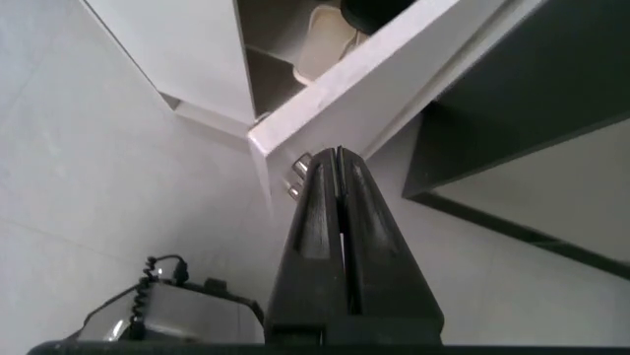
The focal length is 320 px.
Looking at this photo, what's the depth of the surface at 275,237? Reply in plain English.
It's roughly 0.809 m from the lens.

